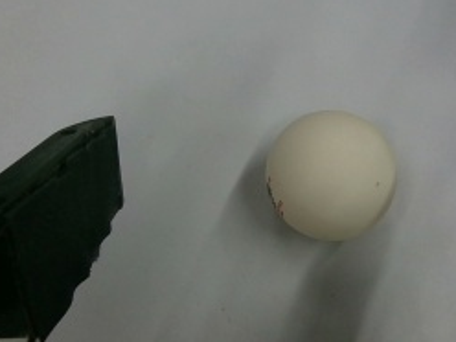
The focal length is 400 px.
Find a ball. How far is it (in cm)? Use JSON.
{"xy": [330, 175], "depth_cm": 10.7}
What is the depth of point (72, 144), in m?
0.079
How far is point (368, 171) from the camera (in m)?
0.108
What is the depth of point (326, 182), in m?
0.107
